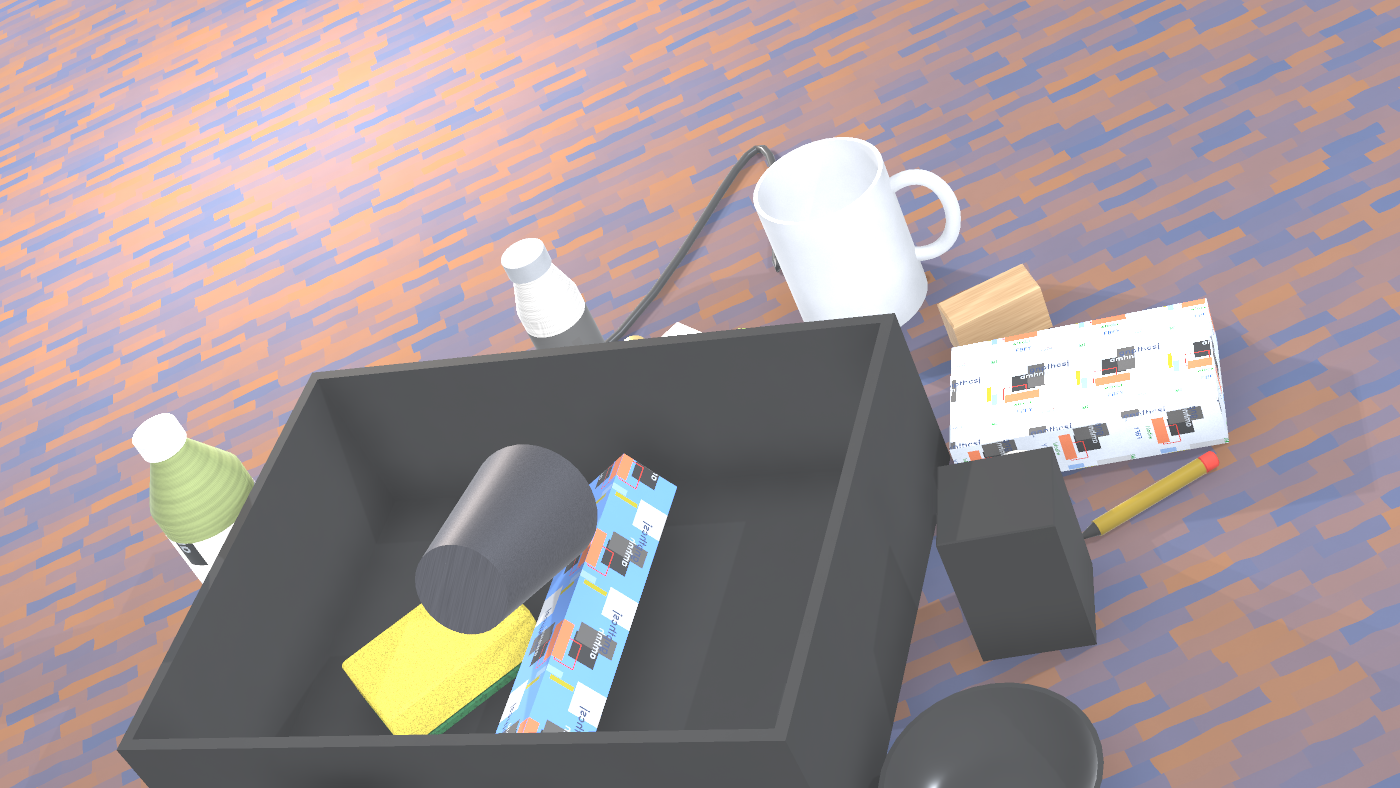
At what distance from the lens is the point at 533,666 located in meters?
1.185

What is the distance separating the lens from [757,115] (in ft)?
5.279

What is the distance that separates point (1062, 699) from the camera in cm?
106.1

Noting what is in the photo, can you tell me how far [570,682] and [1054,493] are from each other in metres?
0.294

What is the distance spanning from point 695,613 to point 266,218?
0.696 m

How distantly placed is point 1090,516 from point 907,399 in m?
0.124

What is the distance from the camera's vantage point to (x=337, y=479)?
1353 mm

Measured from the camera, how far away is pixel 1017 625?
1.112 metres

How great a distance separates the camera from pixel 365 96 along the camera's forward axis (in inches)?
73.00

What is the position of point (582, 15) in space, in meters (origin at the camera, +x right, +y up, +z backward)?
(-0.103, 0.333, -1.822)

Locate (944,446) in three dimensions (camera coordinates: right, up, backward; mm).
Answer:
(148, -32, -1252)

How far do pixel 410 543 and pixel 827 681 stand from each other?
16.66 inches

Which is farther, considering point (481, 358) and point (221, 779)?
point (481, 358)

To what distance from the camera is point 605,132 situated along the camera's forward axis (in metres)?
1.669

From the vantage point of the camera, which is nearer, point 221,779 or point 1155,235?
point 221,779

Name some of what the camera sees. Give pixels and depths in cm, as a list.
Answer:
- block (996,309): 129.2 cm

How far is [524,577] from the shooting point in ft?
3.745
